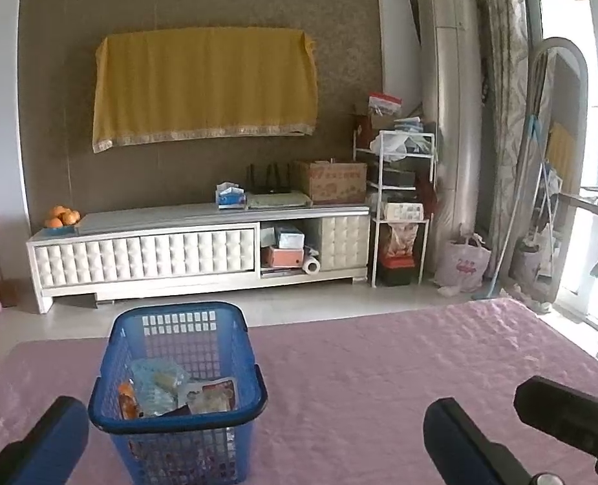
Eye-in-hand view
Camera distance of the point at column 556, row 121, in m?
Answer: 2.24m
Estimate depth: the point at column 357, row 74. I need it in m.
Answer: 2.11m
Quick one: depth of the white TV cabinet at column 196, row 250, in m?
Answer: 1.81m
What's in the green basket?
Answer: The basket is blue; it holds packaged items.
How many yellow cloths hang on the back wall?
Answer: One.
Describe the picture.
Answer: A living room with a long white cabinet against a brown wall, a cluttered white shelf rack beside it, and a basket of packaged items on a pink surface in front.
What is the depth value of the point at column 224, row 163, in m?
Answer: 2.05m
